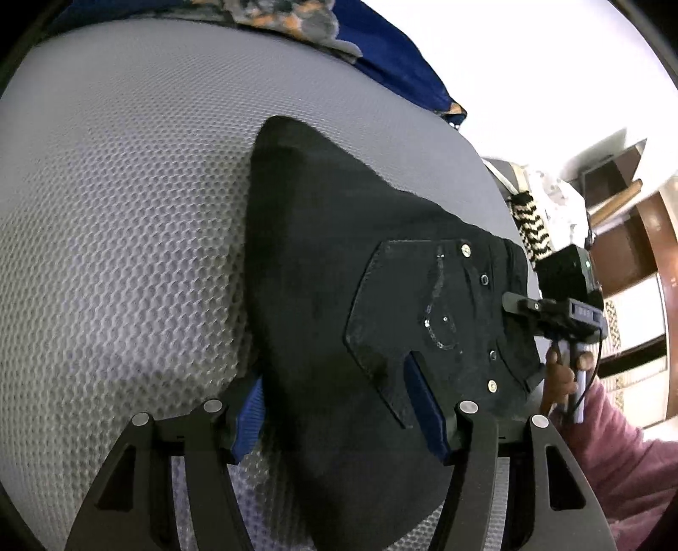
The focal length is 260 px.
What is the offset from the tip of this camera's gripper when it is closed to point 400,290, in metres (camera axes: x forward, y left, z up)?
(0.011, -0.035, 0.032)

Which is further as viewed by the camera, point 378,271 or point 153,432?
point 378,271

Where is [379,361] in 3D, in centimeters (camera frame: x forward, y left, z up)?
(12.0, -2.0, -3.6)

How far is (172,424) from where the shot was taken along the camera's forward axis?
0.062m

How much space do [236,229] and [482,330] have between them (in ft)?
0.578

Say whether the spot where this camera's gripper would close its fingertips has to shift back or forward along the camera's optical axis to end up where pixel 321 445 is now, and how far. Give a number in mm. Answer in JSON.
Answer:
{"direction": "back", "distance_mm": 32}

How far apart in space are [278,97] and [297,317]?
0.655ft

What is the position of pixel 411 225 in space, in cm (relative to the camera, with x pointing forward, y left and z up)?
(16.0, -4.7, 3.9)

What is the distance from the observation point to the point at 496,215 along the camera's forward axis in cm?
43.4

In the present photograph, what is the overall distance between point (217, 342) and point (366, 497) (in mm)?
103

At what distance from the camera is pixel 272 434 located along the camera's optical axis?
103 millimetres

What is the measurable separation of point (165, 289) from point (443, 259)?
6.38 inches

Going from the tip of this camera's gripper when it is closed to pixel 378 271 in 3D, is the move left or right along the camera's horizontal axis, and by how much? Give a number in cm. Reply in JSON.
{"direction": "right", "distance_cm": 2.2}

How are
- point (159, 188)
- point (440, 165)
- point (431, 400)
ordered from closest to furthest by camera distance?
point (431, 400)
point (159, 188)
point (440, 165)

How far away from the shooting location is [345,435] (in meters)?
0.103

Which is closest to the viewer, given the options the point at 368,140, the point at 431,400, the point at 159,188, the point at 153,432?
the point at 153,432

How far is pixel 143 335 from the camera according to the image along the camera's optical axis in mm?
85

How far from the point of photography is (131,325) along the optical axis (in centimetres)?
8.3

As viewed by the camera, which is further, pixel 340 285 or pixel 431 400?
pixel 340 285

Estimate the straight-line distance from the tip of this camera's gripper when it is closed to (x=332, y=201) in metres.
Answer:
0.082

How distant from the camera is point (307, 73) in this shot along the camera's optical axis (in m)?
0.229

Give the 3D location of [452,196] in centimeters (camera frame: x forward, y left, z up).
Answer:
(31.6, -15.6, 12.2)

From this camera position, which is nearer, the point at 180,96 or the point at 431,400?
the point at 431,400

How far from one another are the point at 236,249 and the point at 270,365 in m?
0.060

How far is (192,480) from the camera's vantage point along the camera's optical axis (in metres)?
0.042

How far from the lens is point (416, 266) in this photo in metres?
0.152

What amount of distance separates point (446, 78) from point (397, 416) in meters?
0.675
